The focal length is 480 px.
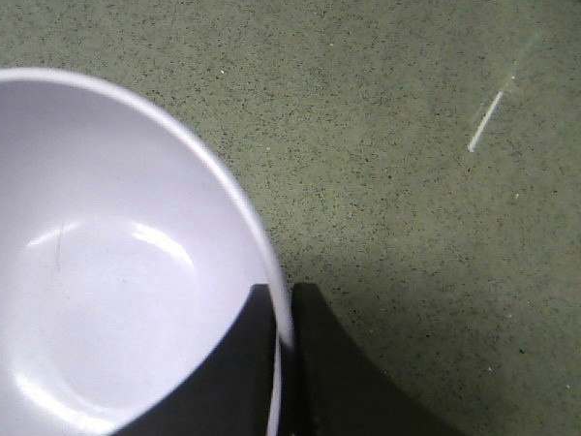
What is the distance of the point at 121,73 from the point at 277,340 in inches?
18.18

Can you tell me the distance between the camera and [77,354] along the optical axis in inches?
6.33

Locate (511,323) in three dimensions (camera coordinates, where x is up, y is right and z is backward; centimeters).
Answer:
(-8.4, 17.8, -39.5)

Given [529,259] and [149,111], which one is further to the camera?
[529,259]

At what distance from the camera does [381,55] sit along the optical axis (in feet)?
1.655

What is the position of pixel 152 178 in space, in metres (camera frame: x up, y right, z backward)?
(0.012, -0.043, -0.149)

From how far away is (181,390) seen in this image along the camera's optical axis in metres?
0.073

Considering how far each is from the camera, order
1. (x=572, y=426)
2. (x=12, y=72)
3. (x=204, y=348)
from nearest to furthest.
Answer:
(x=12, y=72) < (x=204, y=348) < (x=572, y=426)

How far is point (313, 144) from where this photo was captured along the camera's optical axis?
46.0 centimetres

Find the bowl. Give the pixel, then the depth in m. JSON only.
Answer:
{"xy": [104, 273], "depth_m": 0.162}

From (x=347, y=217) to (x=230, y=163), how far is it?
120 mm

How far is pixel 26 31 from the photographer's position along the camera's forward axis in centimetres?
51.8

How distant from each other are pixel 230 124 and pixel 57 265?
0.322m

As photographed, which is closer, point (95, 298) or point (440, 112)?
point (95, 298)

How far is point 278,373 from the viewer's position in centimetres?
10.4

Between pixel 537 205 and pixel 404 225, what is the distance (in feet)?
0.400

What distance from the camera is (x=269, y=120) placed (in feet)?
1.541

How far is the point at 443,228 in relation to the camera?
16.83 inches
